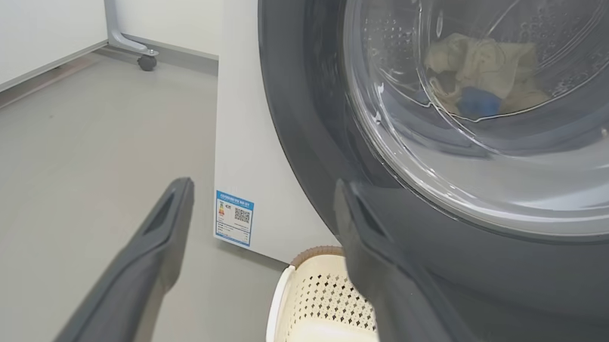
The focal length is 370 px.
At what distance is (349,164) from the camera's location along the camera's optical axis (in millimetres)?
441

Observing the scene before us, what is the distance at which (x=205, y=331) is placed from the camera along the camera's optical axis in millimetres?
574

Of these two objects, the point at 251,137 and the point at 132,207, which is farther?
the point at 132,207

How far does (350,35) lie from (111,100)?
89.2 cm

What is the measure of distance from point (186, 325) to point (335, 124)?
0.391m

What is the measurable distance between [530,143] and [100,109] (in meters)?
1.006

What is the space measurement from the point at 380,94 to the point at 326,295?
31.3 cm

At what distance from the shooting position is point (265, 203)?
1.883 feet

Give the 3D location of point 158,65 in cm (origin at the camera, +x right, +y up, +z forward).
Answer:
(-52.2, 37.6, 125.4)

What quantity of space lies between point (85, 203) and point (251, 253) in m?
0.363

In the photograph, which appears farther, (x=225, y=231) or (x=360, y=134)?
(x=225, y=231)

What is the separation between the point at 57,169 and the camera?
2.584 ft

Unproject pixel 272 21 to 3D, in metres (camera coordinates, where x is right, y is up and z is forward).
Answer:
(-0.032, 0.152, 0.366)

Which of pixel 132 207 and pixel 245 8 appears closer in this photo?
pixel 245 8

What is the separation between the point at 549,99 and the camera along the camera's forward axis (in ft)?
1.469

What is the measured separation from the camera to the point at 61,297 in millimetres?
572

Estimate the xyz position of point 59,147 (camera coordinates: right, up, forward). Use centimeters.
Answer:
(-59.9, 5.4, 84.4)

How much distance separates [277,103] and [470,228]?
25.7 centimetres

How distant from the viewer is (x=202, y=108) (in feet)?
3.474

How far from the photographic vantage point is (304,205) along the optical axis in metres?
0.552

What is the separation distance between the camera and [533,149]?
434mm
